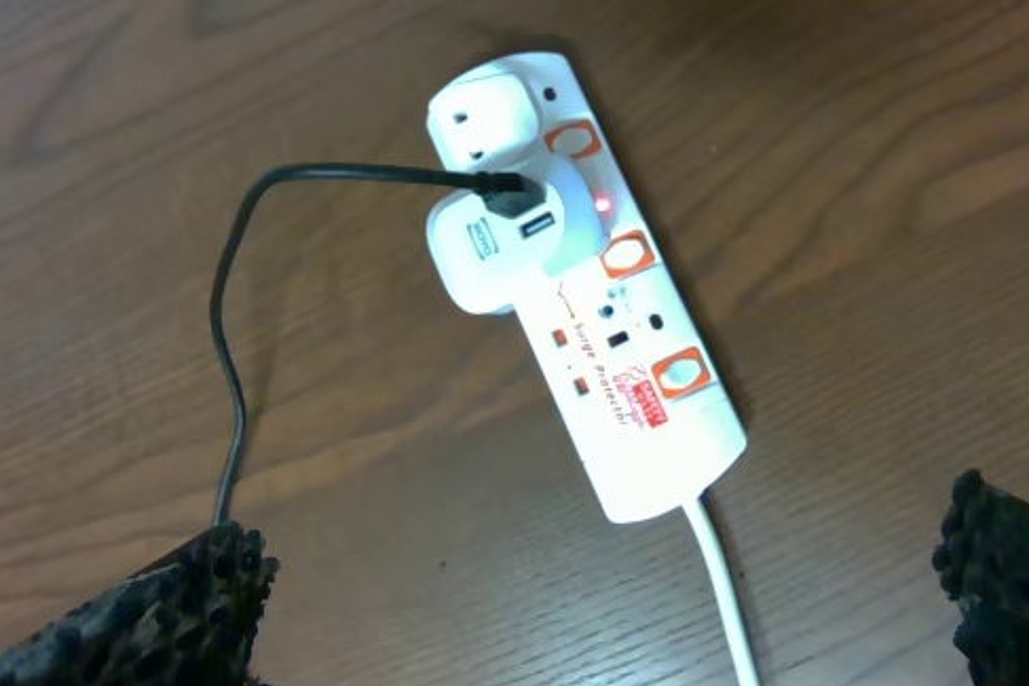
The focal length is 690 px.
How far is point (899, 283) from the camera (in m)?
0.285
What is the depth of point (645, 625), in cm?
29.9
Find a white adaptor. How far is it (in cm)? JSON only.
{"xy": [560, 262], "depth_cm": 26.2}
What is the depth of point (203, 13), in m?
0.367
